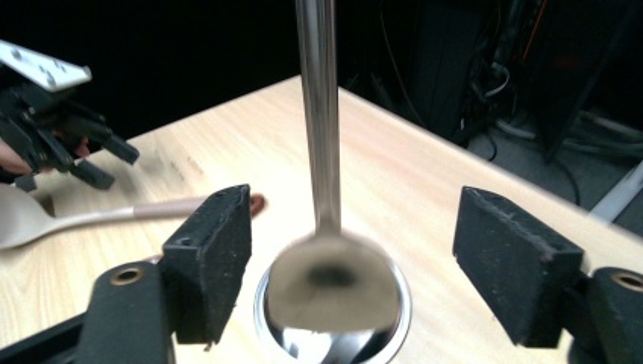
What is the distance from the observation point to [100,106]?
921 millimetres

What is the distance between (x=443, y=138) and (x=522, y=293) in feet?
5.012

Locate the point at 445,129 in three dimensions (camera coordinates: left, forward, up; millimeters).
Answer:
(-552, 1465, 232)

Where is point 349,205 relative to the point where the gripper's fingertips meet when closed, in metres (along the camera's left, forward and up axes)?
(-0.026, 0.296, -0.023)

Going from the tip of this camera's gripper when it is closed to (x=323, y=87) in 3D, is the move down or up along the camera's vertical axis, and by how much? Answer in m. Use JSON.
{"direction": "up", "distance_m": 0.056}

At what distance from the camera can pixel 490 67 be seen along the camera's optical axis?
146.3 centimetres

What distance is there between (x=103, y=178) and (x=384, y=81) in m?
1.386

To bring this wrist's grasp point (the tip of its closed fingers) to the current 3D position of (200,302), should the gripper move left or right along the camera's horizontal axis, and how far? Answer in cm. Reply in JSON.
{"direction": "left", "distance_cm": 3.4}

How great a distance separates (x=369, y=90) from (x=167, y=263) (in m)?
1.571

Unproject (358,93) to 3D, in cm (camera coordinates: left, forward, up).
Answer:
(-17.6, 154.7, 41.6)

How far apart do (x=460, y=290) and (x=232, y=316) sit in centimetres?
21.9

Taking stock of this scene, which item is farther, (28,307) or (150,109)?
(150,109)

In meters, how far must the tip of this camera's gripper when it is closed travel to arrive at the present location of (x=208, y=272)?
0.056

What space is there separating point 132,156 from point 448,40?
1219mm

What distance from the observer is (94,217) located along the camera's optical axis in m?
0.394

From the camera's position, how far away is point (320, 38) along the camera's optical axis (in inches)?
6.23

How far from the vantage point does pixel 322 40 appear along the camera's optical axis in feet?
0.520

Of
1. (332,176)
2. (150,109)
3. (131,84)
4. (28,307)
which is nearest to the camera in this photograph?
(332,176)

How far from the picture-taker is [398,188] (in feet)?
1.396

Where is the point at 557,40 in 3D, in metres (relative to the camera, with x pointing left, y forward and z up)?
(-0.976, 1.351, 0.586)

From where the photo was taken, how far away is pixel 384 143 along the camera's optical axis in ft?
1.642

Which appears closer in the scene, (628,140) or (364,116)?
(364,116)

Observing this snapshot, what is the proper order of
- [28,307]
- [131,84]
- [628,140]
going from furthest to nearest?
[628,140] → [131,84] → [28,307]

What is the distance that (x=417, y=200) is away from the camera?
409 millimetres

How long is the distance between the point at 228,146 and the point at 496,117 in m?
1.509

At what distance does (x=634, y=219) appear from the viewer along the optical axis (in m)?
1.198

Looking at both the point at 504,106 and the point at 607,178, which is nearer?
the point at 607,178
